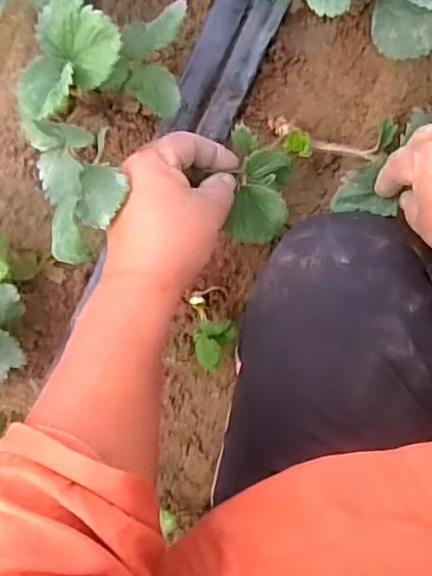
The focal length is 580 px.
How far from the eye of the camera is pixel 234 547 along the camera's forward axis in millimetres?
331

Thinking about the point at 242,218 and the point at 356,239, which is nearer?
the point at 356,239

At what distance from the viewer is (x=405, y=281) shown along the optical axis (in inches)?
14.46

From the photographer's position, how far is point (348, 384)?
350 millimetres

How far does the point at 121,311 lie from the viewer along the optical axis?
0.35 m

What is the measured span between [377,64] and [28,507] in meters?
0.39

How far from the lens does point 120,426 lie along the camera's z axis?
0.32 m

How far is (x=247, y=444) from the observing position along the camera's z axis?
0.39 meters

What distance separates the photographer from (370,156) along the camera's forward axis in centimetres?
42.7

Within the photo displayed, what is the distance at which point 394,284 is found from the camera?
0.36m

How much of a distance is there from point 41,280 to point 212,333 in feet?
0.54

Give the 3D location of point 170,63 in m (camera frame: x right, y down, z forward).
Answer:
(-0.033, -0.174, 0.484)

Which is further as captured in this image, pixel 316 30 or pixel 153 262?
pixel 316 30

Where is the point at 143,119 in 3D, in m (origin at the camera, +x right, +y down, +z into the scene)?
(-0.056, -0.134, 0.499)

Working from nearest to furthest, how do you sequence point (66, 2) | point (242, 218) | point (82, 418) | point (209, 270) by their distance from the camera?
point (82, 418), point (66, 2), point (242, 218), point (209, 270)

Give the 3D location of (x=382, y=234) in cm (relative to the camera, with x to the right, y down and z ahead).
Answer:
(10.8, -3.4, 37.3)

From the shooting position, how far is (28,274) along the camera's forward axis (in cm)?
51.1

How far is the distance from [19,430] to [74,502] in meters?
0.06

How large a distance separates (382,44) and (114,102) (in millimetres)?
216

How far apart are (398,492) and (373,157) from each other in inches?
9.37

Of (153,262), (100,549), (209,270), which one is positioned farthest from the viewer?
(209,270)

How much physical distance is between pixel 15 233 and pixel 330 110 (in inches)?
10.99

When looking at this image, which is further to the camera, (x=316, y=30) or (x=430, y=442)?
(x=316, y=30)
